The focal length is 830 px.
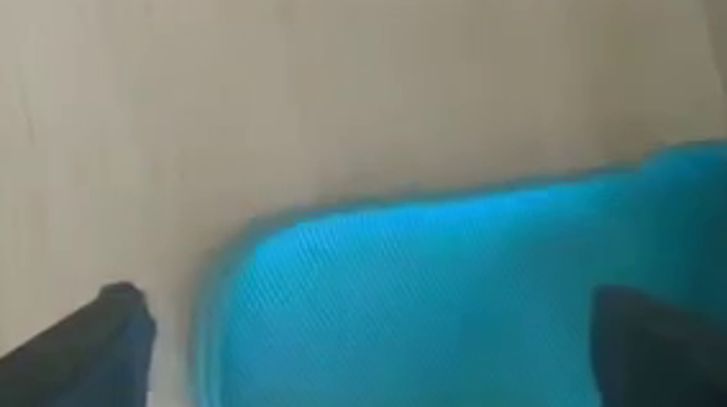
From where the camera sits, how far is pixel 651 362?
93 millimetres

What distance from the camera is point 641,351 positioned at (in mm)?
96

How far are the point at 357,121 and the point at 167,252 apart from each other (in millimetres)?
67

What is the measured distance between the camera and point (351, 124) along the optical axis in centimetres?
24.7

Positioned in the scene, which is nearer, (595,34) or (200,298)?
(200,298)

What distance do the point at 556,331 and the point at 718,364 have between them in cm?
16.8

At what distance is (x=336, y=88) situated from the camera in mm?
246

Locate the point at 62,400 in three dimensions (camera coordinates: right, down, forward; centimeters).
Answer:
(-2.8, 1.8, 7.5)

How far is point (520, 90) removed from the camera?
0.865ft

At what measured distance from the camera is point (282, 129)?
241 millimetres

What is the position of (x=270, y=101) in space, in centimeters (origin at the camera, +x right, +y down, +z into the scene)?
(-2.7, -3.0, 24.0)

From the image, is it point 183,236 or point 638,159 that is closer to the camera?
point 183,236

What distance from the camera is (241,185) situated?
0.237m

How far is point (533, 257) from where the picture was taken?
24.7 centimetres

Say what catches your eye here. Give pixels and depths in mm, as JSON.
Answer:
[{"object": "green slide", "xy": [439, 346], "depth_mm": 241}]

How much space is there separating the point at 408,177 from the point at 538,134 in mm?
46

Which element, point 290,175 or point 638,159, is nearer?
point 290,175

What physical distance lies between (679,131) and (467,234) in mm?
89
